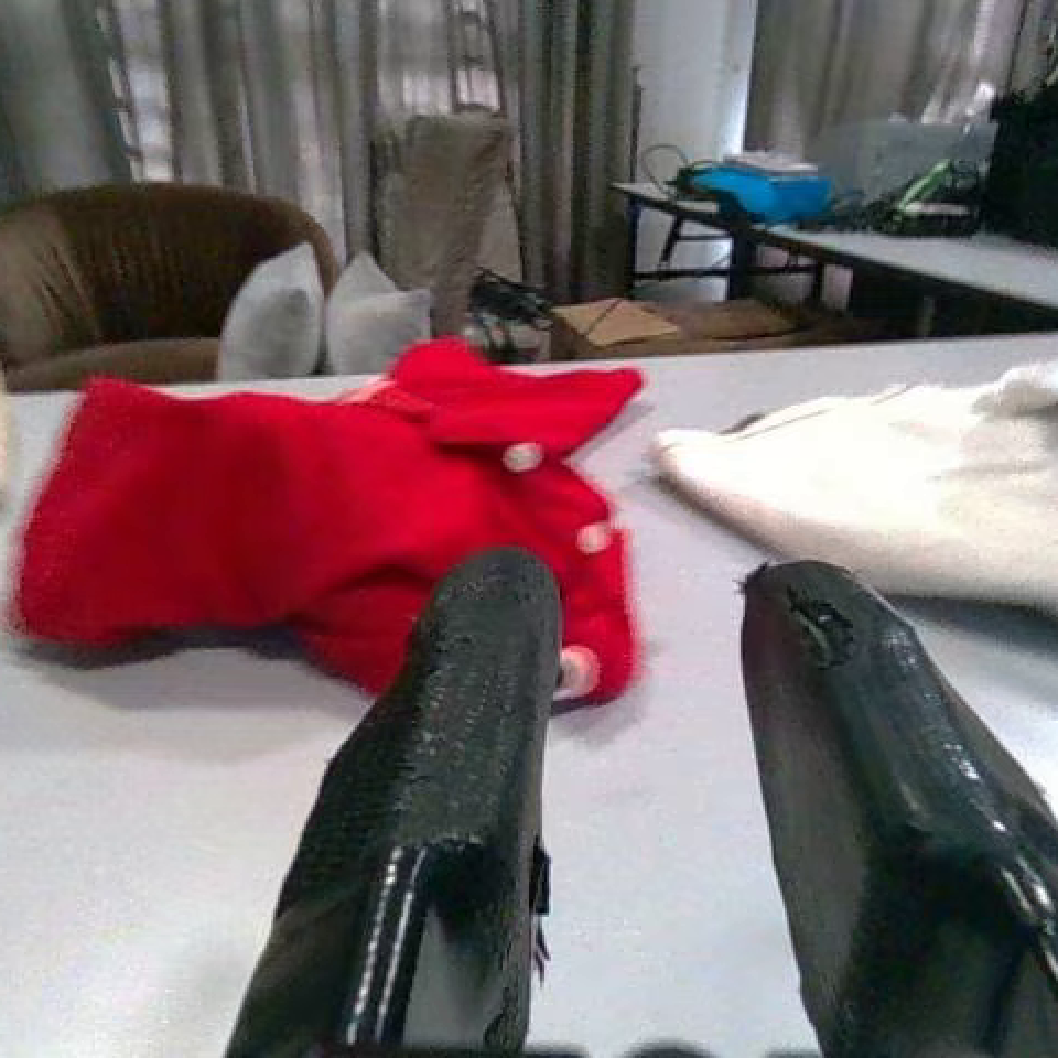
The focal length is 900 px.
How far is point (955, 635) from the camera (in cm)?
37.2
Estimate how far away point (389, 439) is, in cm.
33.9
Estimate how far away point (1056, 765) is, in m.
0.30
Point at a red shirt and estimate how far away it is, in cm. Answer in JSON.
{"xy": [309, 519], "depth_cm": 30.8}
